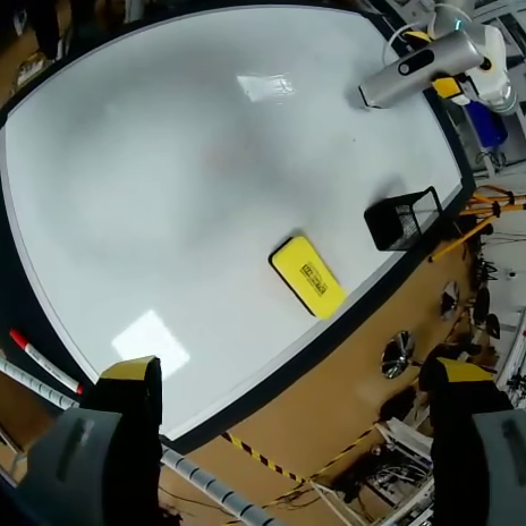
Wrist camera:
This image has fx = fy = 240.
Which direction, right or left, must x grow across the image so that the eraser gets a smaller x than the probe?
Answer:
Right
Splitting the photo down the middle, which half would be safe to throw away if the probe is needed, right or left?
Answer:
Left
